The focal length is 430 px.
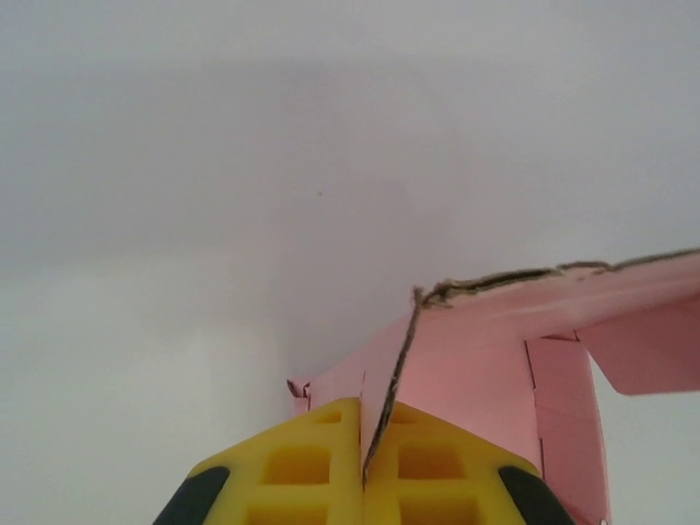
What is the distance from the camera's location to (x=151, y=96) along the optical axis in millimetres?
271

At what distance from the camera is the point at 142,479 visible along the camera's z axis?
0.22m

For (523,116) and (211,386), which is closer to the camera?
(211,386)

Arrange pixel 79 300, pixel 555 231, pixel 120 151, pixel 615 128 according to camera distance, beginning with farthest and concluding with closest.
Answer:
pixel 615 128
pixel 555 231
pixel 120 151
pixel 79 300

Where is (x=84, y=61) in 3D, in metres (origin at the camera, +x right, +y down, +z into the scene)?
(-0.165, -0.126, 0.267)

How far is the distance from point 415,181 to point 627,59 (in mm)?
260

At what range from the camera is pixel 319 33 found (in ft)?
1.03

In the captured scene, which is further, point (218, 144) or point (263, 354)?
point (218, 144)

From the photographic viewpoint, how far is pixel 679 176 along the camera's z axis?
0.36 meters

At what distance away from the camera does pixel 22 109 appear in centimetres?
25.0

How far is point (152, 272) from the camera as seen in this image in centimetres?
24.3

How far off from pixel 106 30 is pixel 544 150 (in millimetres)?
323

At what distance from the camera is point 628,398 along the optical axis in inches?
11.52

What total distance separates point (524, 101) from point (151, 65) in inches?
10.99

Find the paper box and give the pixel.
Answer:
(481, 350)

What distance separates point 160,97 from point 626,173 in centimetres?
35.9

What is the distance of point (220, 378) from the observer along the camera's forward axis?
0.777 ft

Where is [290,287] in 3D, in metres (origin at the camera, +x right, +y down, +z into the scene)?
(-0.034, 0.015, 0.260)
